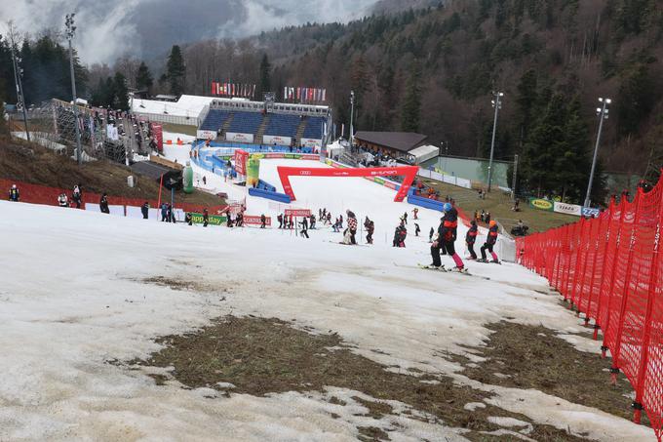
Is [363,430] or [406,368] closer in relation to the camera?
[363,430]

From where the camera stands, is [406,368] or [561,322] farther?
[561,322]

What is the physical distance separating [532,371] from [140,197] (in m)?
35.3

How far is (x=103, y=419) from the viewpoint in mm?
3857

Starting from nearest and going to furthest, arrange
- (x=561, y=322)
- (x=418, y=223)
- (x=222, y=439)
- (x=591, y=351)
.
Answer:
(x=222, y=439) < (x=591, y=351) < (x=561, y=322) < (x=418, y=223)

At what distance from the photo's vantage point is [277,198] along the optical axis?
45.1 m

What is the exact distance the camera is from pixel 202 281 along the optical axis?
9.55 metres

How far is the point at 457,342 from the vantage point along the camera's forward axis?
7531mm

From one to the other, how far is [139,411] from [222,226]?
24445 millimetres

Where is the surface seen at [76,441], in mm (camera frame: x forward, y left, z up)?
(3535, 1714, -1481)

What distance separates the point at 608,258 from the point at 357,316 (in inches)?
175

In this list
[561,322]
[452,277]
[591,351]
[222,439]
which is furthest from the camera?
[452,277]

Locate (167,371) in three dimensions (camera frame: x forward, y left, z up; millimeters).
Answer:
(5098, 1593, -1456)

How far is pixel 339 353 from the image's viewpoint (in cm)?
629

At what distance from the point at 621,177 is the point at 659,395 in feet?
239

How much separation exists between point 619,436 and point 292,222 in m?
29.1

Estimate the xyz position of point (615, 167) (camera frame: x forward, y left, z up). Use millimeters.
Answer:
(74125, -40066, 7560)

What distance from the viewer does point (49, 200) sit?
28.1 m

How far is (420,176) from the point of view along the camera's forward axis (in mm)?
69500

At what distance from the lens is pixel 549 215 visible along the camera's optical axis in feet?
163

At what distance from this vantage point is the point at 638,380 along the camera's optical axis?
5.59 m

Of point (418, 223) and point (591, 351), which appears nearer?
point (591, 351)

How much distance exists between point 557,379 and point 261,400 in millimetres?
3858
